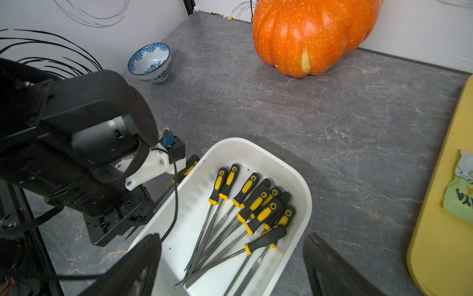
Along the gripper's own axes, the pumpkin seen at 304,32 is offset from the fingertips by 12 cm to the right, 13 cm up and 27 cm forward.
The forward distance from the fingertips along the tool axis to the white storage box seen at 234,150 is 19 cm.
From where the picture was taken, the black-and-yellow-handled steel file seen at 234,172 is about 29 cm away.
